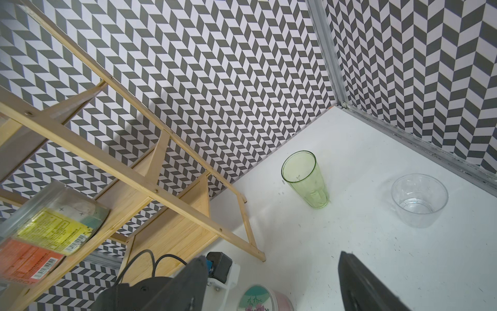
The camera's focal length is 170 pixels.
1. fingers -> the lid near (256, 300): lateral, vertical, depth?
left by 0.013 metres, down by 0.252 metres and forward by 0.111 metres
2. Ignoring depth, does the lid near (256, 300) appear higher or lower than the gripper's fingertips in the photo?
lower
